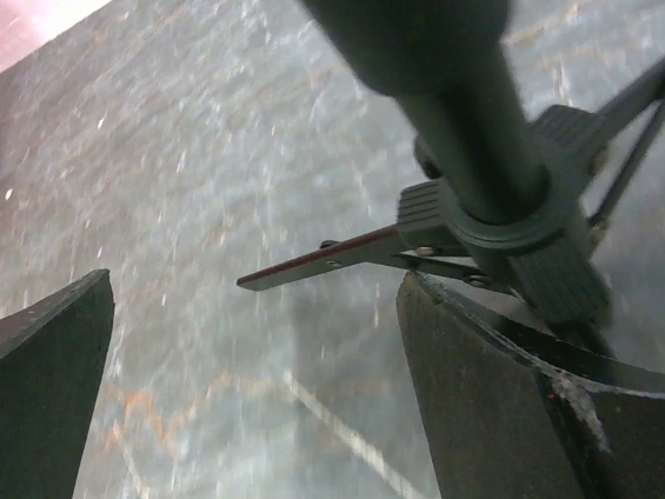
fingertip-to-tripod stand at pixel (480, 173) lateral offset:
Right by 4 cm.
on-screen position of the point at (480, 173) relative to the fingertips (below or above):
Above.
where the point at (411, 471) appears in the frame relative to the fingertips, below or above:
Below.
